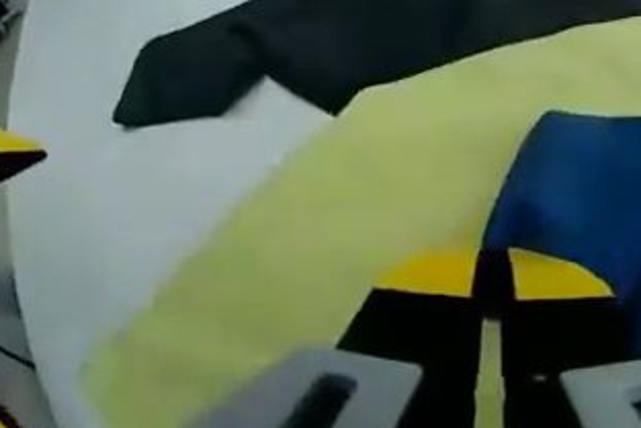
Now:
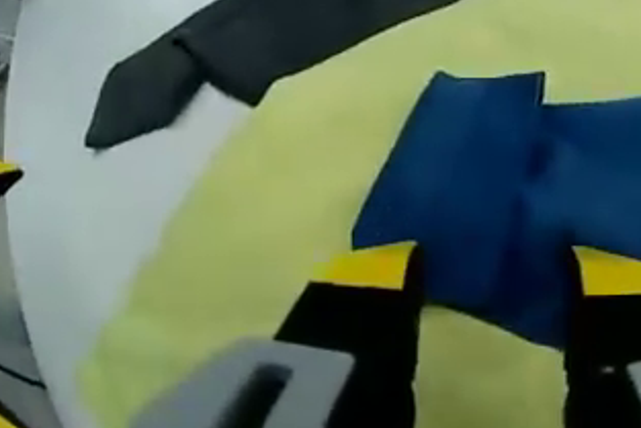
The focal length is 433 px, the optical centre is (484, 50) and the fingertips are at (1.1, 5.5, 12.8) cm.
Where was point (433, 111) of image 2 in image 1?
[553, 143]
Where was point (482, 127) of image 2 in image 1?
[611, 165]
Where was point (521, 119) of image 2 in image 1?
out of view
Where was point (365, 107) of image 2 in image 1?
[465, 127]
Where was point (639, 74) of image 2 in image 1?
out of view
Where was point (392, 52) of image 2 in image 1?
[490, 75]
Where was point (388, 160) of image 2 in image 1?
[501, 186]
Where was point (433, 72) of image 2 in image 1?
[545, 105]
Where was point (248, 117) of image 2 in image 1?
[329, 122]
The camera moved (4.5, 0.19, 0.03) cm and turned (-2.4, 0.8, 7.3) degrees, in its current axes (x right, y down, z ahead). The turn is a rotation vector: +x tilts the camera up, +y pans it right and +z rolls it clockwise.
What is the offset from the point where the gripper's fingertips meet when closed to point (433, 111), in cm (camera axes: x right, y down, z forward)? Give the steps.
Same point in image 1: (553, 143)
Lens distortion: small
With the camera's turn undone = (553, 143) rotated by (2.4, -0.8, -7.3) degrees = (556, 115)
Parallax in x = 556 - 433 = 123 px
Pixels from centre = 556 - 484 = 72 px
Depth = (focal length * move right - pixels from centre * move ahead) / parallax = (433 * 4.5 - 72 * 0.03) / 123 = (1948.5 - 2.16) / 123 = 1946.34 / 123 = 15.8 cm
Right of the camera = (x - centre x) * depth / focal length = (433 - 484) * 15.8 / 433 = -1.9 cm
Down from the camera = (y - centre y) * depth / focal length = (111 - 50) * 15.8 / 433 = 2.2 cm
From the fingertips = (right, down, depth) - fingertips = (-1.9, 2.2, 15.8) - (1.1, 5.5, 12.8) = (-3.0, -3.3, 3.0) cm
Between the fingers? no
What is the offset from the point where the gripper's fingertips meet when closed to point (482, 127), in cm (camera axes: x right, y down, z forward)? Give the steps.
Same point in image 1: (611, 165)
Lens distortion: small
With the camera's turn undone = (611, 165) rotated by (2.4, -0.8, -7.3) degrees = (616, 129)
Parallax in x = 616 - 482 = 134 px
Pixels from centre = 616 - 484 = 132 px
Depth = (focal length * move right - pixels from centre * move ahead) / parallax = (433 * 4.5 - 132 * 0.03) / 134 = (1948.5 - 3.96) / 134 = 1944.54 / 134 = 14.5 cm
Right of the camera = (x - centre x) * depth / focal length = (482 - 484) * 14.5 / 433 = -0.1 cm
Down from the camera = (y - centre y) * depth / focal length = (127 - 50) * 14.5 / 433 = 2.6 cm
From the fingertips = (right, down, depth) - fingertips = (-0.1, 2.6, 14.5) - (1.1, 5.5, 12.8) = (-1.2, -2.9, 1.7) cm
Between the fingers? no
